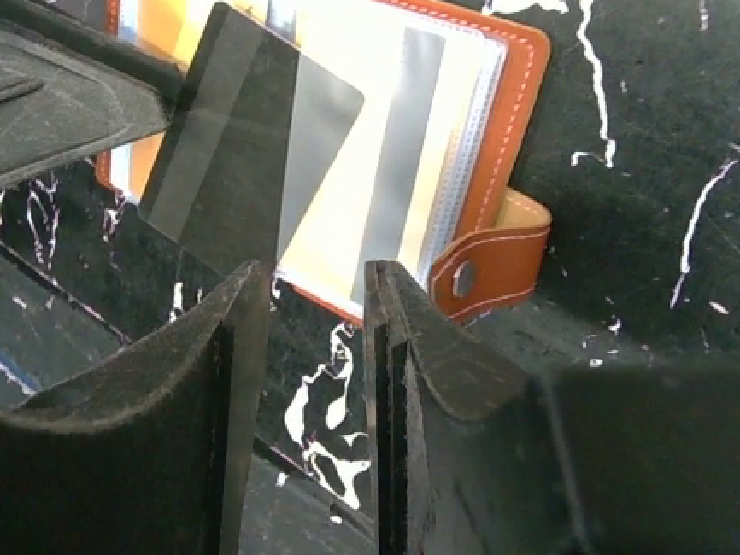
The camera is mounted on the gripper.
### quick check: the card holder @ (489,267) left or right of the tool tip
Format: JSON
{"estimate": "right"}

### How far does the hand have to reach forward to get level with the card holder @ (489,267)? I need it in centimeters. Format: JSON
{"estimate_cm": 0.9}

